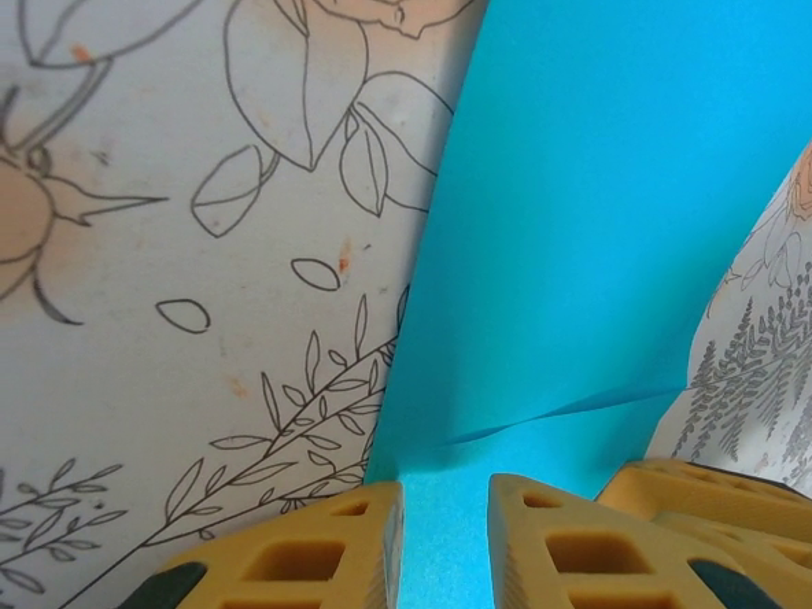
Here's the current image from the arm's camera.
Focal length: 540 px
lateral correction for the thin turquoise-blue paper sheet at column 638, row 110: right
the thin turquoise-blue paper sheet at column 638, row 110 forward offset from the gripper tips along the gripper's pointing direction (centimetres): 2.4
